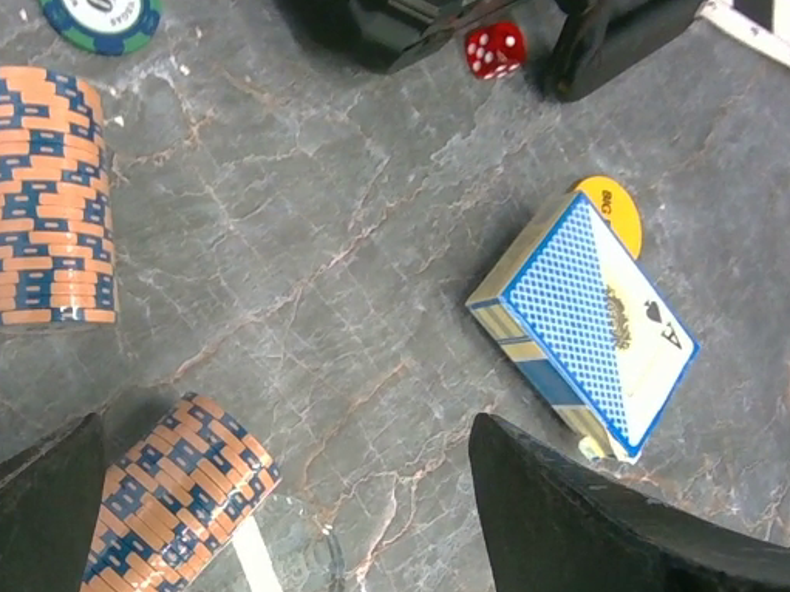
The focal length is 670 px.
Q1. Is the tool tip left of the red die @ (492, 45)?
A1. yes

Q2. Looking down the gripper's axis, how far ahead of the tips is the red die @ (492, 45) (inches)?
A2. roughly 7.6 inches

